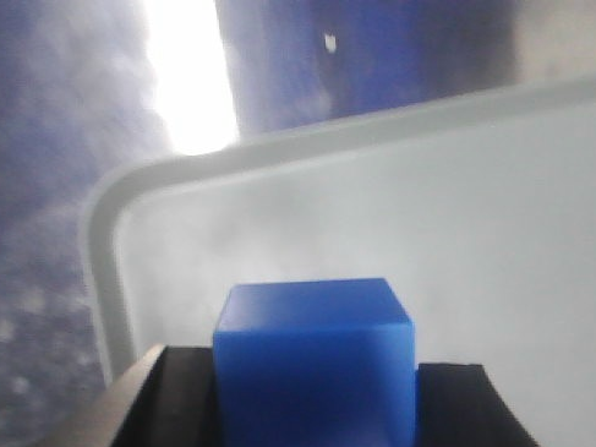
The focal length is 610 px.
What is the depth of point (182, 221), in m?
0.250
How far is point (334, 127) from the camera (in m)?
0.260
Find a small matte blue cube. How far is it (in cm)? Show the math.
Position in the image: (315, 355)
Endpoints: (219, 399), (413, 391)
Apparent span = sqrt((413 - 219)^2 + (399 - 391)^2) = 194 px
True span: about 3.3 cm
Depth = focal length * true span / apparent span = 610 * 3.3 / 194 = 10.4 cm
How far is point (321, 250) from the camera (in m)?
0.258
